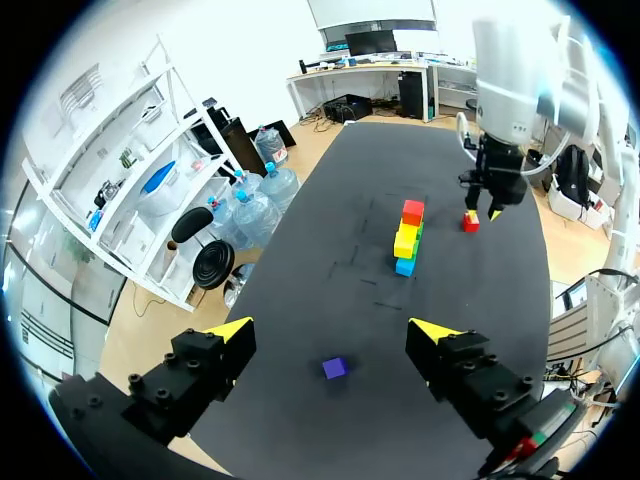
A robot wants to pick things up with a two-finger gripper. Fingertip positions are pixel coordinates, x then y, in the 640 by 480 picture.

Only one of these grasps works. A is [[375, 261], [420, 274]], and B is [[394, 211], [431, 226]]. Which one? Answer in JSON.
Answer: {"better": "B", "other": "misses"}

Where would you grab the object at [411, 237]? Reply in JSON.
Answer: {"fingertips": [[388, 220], [433, 231]]}

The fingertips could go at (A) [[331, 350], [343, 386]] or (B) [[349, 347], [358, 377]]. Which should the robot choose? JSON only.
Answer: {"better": "A", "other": "misses"}

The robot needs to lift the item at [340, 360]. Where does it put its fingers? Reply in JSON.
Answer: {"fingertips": [[322, 372], [352, 363]]}

